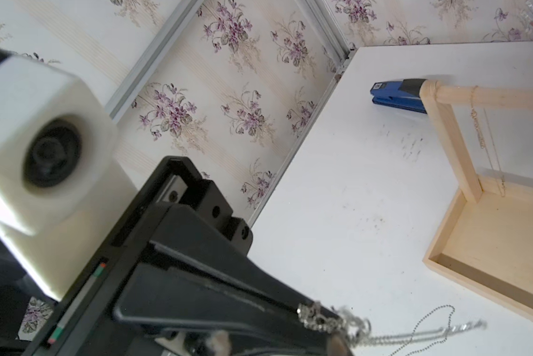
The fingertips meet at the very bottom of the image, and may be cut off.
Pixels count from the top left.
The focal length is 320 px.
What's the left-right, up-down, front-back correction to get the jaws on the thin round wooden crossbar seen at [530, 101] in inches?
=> Reaching the thin round wooden crossbar seen at [530, 101] means the fingers travel 8.9 in to the right, 0.6 in up and 8.6 in forward.
